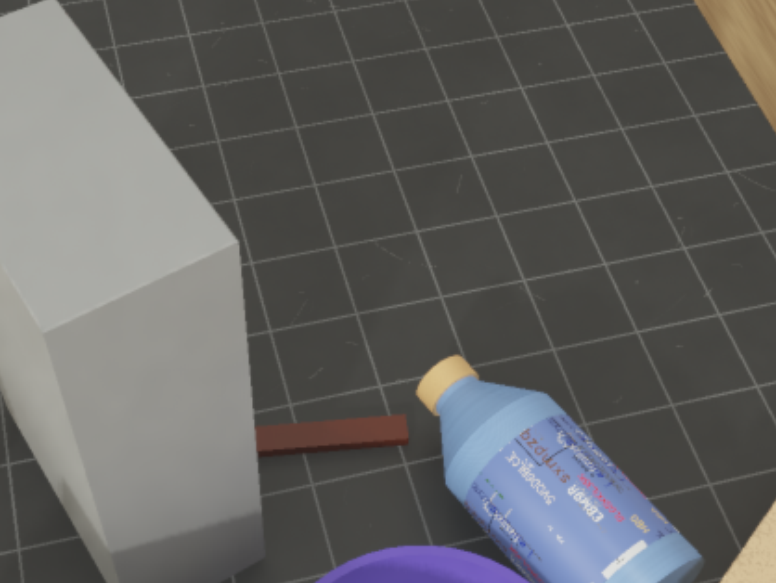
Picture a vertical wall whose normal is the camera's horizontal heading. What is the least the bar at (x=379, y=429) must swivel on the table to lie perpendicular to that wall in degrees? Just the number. 80
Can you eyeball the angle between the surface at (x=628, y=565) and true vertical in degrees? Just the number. 75
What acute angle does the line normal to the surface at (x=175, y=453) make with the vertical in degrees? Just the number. 90
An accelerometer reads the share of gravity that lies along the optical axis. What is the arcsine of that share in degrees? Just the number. 53
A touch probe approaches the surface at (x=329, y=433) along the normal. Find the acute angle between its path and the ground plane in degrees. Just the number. 90
